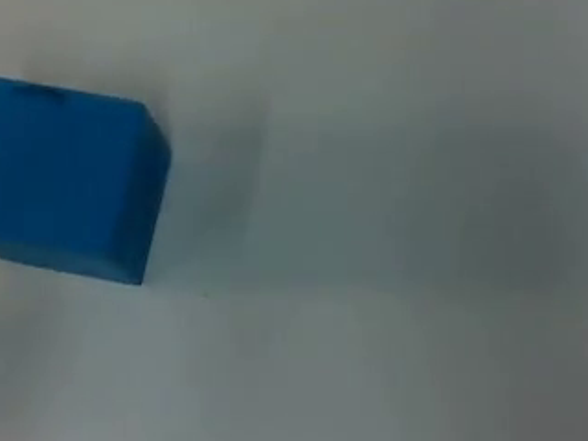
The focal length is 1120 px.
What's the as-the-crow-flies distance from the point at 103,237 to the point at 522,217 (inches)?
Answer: 5.4 inches
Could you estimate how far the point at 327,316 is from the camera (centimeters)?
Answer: 36.4 centimeters
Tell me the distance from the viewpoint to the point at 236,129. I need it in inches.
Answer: 15.1 inches
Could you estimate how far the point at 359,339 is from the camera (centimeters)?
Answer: 36.1 centimeters
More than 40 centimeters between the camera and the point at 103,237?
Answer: nope
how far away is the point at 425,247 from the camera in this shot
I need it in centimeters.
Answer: 36.7 centimeters
